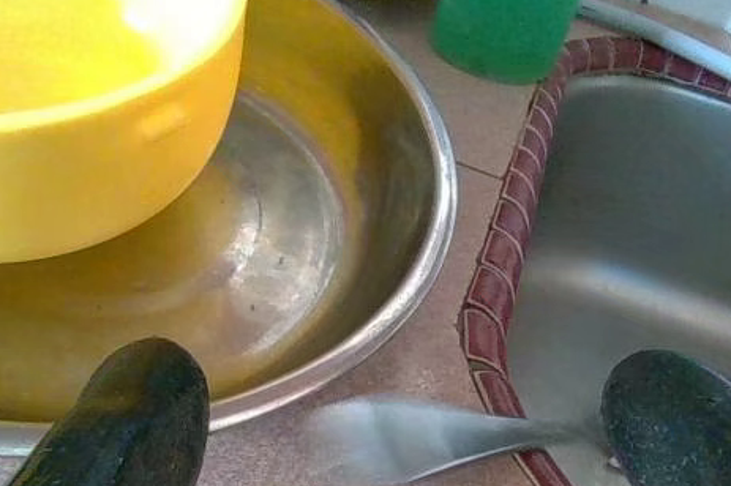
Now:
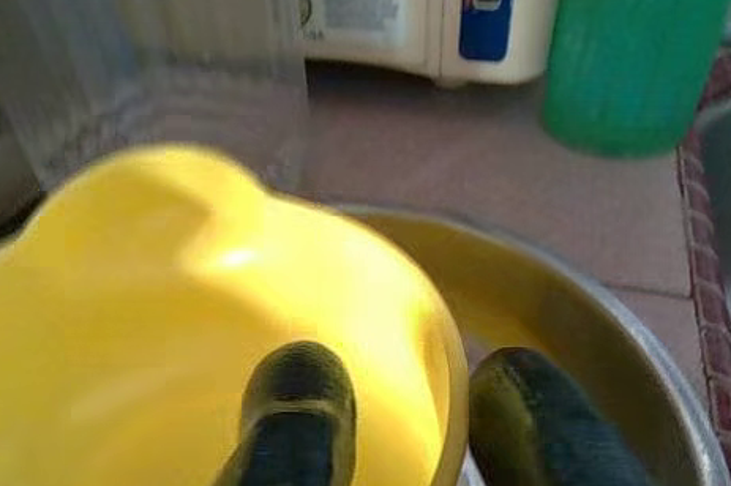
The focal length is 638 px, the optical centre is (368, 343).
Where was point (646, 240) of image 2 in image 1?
[483, 135]
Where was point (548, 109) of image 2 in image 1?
[434, 23]
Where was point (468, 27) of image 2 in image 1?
out of view
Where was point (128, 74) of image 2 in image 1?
out of view
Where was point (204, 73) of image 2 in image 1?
out of view
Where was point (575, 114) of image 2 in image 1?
[454, 28]
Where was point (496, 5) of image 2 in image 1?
out of view
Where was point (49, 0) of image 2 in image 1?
out of view
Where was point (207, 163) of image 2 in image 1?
out of view
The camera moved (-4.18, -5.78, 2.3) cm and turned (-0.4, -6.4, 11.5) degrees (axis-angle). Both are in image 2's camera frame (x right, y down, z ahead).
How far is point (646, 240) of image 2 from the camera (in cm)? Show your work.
In image 1: (483, 135)
Lens distortion: small
Corrected for the turn = (483, 135) rotated by (0.4, 6.4, -11.5) degrees = (512, 99)
Shift in y = 99 - 240 = -141 px
Pixels from centre = 99 - 343 = -244 px
Depth = (focal length * move down - pixels from centre * move ahead) / shift = (638 * (-5.78) - (-244) * 2.3) / (-141) = (-3687.64 - (-561.2)) / (-141) = -3126.44 / (-141) = 22.2 cm
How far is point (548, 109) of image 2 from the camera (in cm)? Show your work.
In image 1: (434, 23)
Lens distortion: small
Corrected for the turn = (434, 23) rotated by (0.4, 6.4, -11.5) degrees = (440, -1)
Shift in y = -1 - 109 = -110 px
Pixels from centre = -1 - 343 = -344 px
Depth = (focal length * move down - pixels from centre * move ahead) / shift = (638 * (-5.78) - (-344) * 2.3) / (-110) = (-3687.64 - (-791.2)) / (-110) = -2896.44 / (-110) = 26.3 cm
